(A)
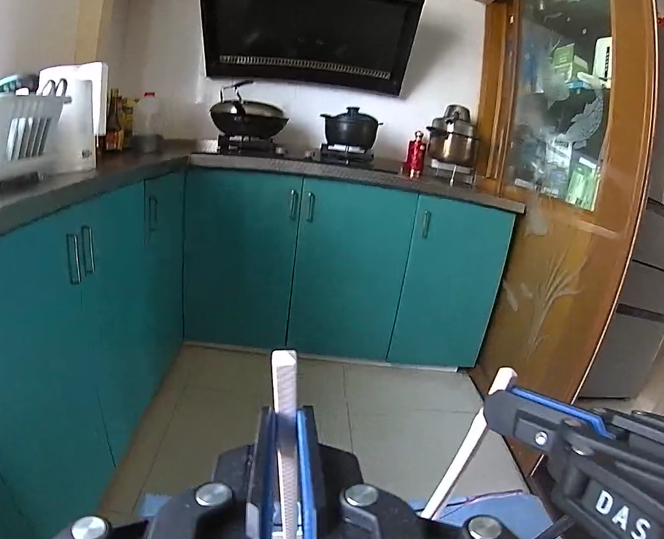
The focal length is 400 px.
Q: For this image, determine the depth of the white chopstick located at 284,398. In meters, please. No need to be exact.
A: I'd estimate 0.1 m.
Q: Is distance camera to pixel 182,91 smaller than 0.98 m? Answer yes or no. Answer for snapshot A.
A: no
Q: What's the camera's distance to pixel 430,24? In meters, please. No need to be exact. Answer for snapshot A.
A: It's 1.7 m away.
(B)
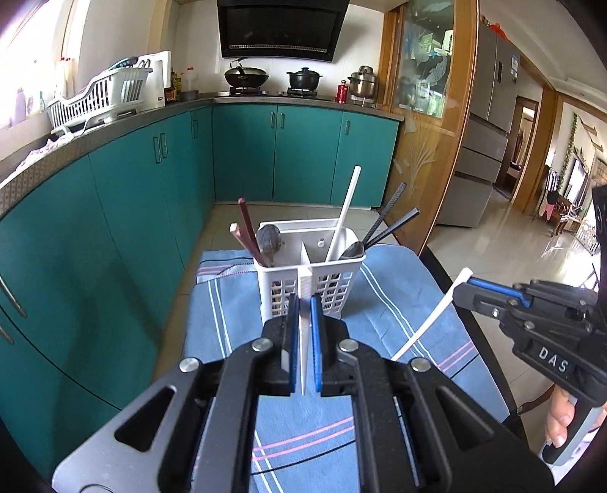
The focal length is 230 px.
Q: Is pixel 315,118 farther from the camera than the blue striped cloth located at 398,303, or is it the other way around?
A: It would be pixel 315,118.
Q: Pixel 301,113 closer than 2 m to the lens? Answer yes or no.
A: yes
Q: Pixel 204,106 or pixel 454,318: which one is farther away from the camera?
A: Pixel 204,106 is further away.
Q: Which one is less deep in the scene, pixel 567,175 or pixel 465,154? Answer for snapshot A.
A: Pixel 567,175, it seems.
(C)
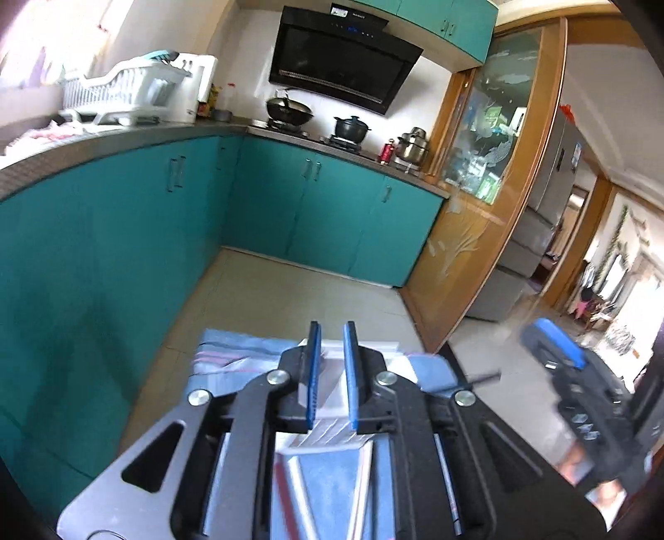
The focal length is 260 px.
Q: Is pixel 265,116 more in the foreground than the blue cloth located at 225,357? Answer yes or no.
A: no
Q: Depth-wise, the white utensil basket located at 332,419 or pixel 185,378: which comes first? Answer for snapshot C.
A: The white utensil basket located at 332,419 is closer.
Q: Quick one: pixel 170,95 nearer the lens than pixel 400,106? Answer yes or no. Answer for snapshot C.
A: yes
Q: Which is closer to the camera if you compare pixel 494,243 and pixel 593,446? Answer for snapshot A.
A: The nearer one is pixel 593,446.
